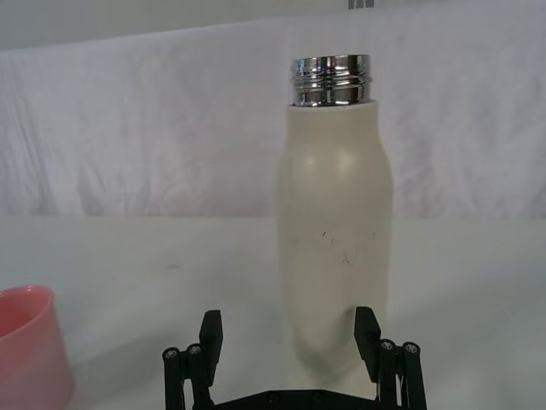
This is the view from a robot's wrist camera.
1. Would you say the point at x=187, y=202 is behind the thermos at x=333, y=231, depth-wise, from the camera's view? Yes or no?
yes
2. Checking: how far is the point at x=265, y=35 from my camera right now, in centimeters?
52.1 cm
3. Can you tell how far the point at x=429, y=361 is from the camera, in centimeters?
26.6 cm
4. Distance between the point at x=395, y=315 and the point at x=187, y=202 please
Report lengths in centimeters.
45.9 cm
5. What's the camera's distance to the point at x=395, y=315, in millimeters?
319 mm
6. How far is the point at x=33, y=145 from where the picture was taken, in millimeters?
678 mm
